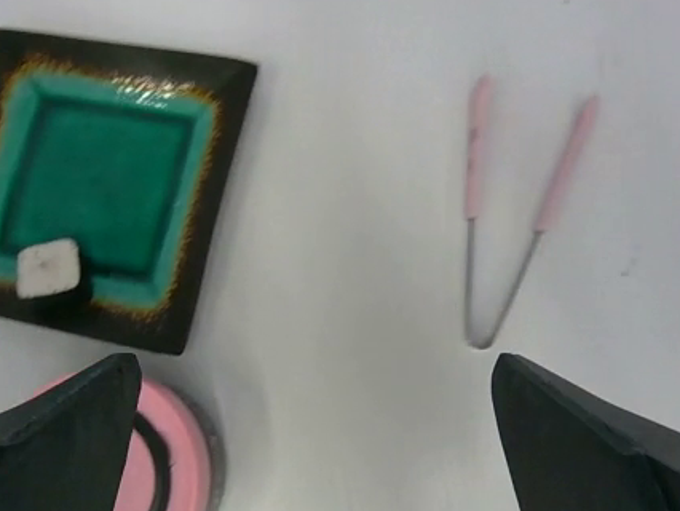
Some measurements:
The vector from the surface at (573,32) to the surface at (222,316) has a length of 31 cm.
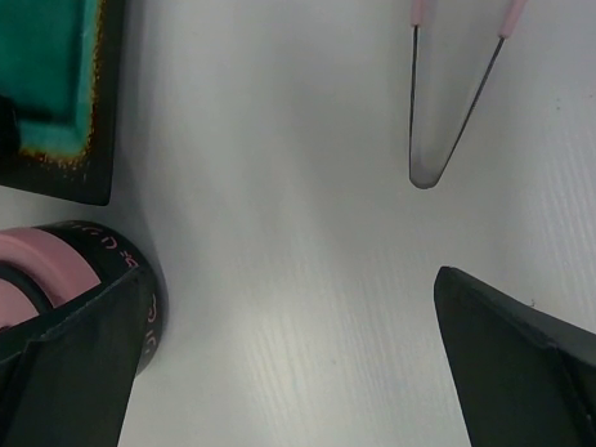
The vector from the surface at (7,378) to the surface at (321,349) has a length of 25 cm.
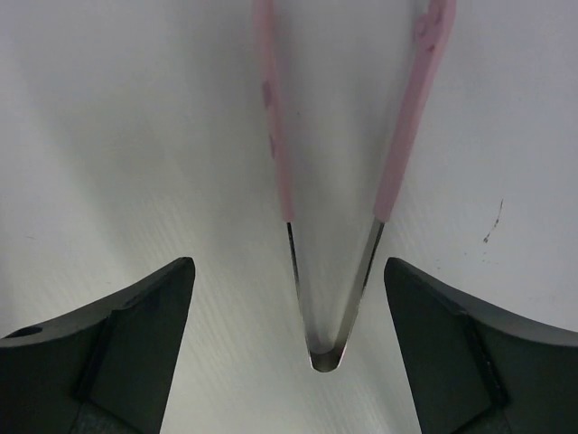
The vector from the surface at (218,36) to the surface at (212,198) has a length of 7 cm.
